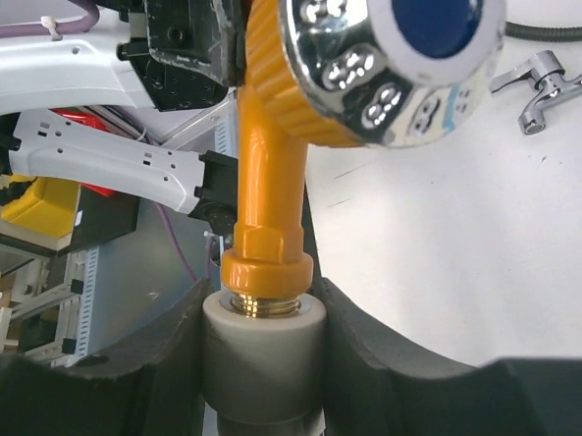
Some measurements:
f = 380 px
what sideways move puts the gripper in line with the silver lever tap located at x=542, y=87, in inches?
Right 11.5 in.
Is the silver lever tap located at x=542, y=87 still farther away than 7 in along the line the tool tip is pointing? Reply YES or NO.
YES.
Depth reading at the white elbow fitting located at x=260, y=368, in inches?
4.0 in.
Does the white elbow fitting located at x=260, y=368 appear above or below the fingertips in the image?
Below.
